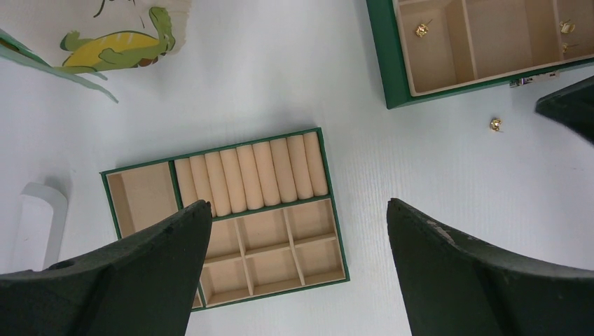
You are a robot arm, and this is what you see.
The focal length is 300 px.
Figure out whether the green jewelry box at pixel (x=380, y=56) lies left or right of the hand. Right
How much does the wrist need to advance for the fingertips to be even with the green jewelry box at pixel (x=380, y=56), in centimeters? 18.8 cm
